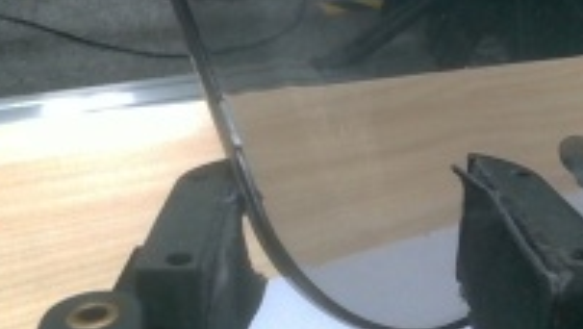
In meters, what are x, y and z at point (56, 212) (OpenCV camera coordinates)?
(-0.081, 0.017, 0.215)

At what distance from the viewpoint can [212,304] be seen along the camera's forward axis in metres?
0.077

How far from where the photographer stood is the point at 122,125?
25.6cm

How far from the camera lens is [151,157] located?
0.807ft

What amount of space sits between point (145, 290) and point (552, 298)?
4.8cm

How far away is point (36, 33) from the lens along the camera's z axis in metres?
1.228

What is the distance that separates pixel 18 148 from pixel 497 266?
0.198 meters

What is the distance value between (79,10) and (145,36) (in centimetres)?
14.7

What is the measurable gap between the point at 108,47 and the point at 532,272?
4.186 feet

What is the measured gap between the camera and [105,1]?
1.349 metres

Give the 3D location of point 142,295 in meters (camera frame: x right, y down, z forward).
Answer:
(-0.018, 0.016, 0.075)

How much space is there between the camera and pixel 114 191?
0.228 meters

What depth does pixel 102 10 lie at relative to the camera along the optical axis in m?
1.329

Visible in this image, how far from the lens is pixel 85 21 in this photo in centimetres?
129.1

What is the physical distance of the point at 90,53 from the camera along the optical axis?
1236 millimetres

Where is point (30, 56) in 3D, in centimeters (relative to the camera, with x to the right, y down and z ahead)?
(-49.6, -20.6, 118.5)

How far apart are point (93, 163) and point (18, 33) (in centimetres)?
110.9
